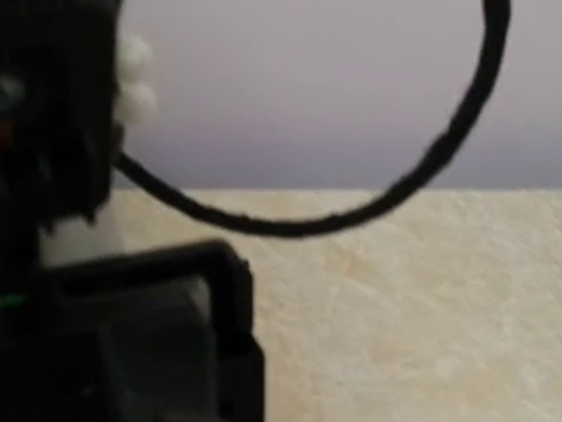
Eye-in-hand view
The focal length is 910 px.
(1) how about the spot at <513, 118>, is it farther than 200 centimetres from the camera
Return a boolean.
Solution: False
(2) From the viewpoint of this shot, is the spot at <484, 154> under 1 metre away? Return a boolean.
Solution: True
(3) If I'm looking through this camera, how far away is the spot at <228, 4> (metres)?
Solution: Approx. 0.671 metres.
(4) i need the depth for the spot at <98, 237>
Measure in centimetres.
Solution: Approx. 19.6 centimetres.
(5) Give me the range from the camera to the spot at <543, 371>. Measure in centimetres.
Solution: Approx. 58.3 centimetres.
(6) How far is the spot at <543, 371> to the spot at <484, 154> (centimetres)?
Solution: Approx. 27.7 centimetres.
